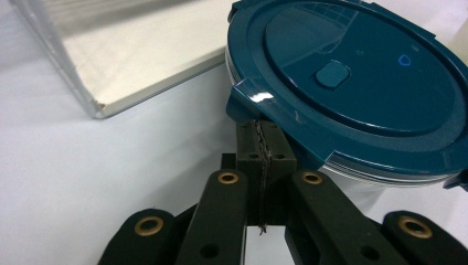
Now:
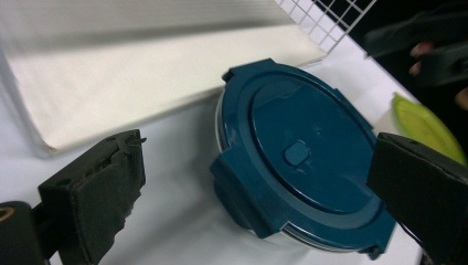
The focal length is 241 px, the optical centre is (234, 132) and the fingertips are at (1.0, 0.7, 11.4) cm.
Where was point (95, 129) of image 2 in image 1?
[138, 85]
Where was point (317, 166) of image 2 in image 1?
[363, 84]
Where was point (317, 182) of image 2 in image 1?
[369, 103]
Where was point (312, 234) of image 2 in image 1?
[375, 163]
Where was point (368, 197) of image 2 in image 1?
[447, 111]
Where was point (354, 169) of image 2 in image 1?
[418, 81]
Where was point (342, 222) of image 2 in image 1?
[416, 145]
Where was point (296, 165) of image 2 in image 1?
[334, 86]
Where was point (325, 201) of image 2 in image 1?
[384, 123]
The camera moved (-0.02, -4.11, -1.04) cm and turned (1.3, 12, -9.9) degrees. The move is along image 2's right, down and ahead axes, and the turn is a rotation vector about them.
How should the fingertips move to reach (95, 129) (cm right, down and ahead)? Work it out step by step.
Same point in image 1: (138, 85)
Lens distortion: small
Corrected for the turn = (138, 85) rotated by (-1.3, -12, 9.9) degrees = (85, 64)
Shift in y = 64 - 129 = -65 px
Pixels from centre = 64 - 132 = -68 px
Depth = (focal length * move down - pixels from centre * move ahead) / shift = (241 * (-4.11) - (-68) * (-1.04)) / (-65) = (-990.51 - 70.72) / (-65) = -1061.23 / (-65) = 16.3 cm
Right of the camera = (x - centre x) * depth / focal length = (95 - 234) * 16.3 / 241 = -9.4 cm
Down from the camera = (y - centre y) * depth / focal length = (129 - 132) * 16.3 / 241 = -0.2 cm
Offset = (right, down, depth) - fingertips = (-9.4, -0.2, 16.3) - (1.0, 0.7, 11.4) = (-10.4, -0.9, 4.9) cm
Between the fingers? no
